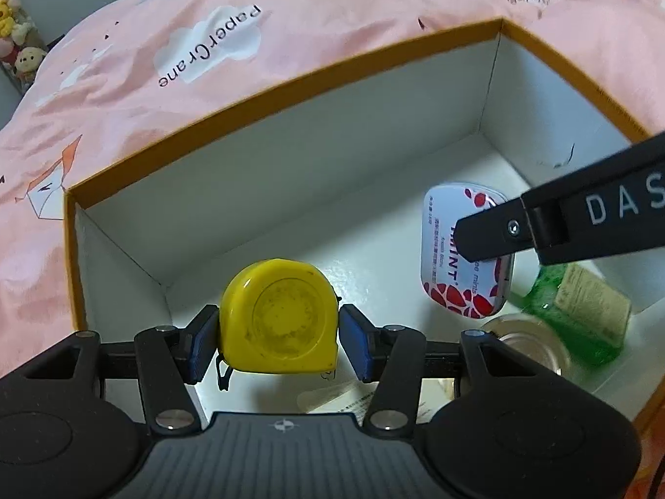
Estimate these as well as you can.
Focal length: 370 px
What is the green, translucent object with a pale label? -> A small bottle
Does the yellow tape measure at <279, 318> measure wider than 80mm across? Answer in JSON. -> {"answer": false}
Please tell me the depth of the orange-edged box at <282, 93> as seen from the camera. (in millimeters) Roughly is fine. Answer in JSON. -> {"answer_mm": 173}
How far does the yellow tape measure at <279, 318> lie from the point of view of this shot in millimeters? Roughly is fine. Answer in JSON. -> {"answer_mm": 136}
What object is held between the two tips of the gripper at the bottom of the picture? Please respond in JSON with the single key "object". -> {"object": "tape measure"}
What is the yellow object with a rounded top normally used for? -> Measuring lengths
